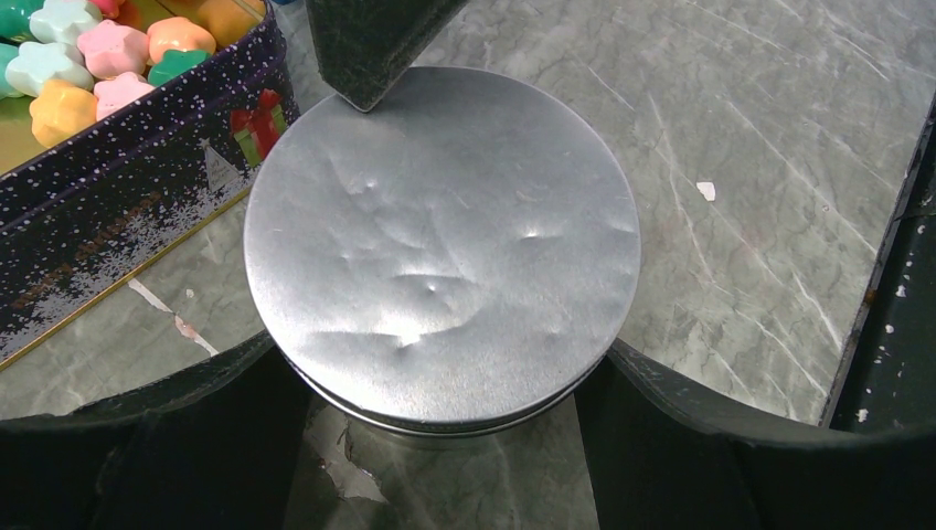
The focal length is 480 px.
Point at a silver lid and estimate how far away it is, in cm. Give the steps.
Location: (443, 234)
Opposite edges: (260, 315), (627, 186)
Apparent span = √((627 - 260)² + (315 - 186)²) = 389 px
True span ≈ 7.9 cm
Distance = focal length × true span / apparent span = 480 × 7.9 / 389 = 9.7 cm
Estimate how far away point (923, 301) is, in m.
0.189
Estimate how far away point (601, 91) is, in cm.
22.0
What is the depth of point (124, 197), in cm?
13.3
